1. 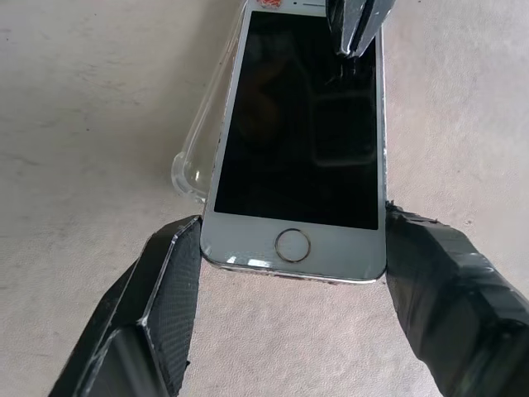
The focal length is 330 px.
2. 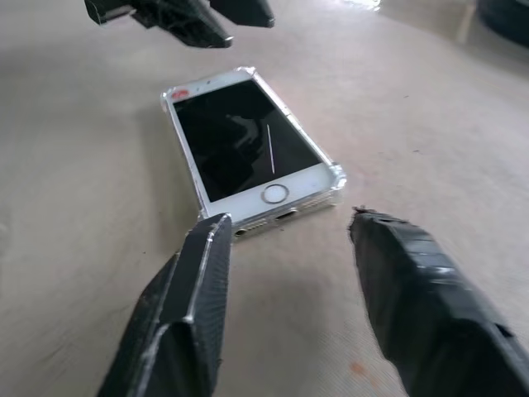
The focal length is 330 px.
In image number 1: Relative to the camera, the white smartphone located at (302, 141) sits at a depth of 11 centimeters.
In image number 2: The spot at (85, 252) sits 13 centimeters from the camera.
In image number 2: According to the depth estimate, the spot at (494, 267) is 11 centimeters from the camera.
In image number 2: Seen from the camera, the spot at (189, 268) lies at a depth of 7 centimeters.
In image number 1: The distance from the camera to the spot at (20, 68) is 13 centimeters.
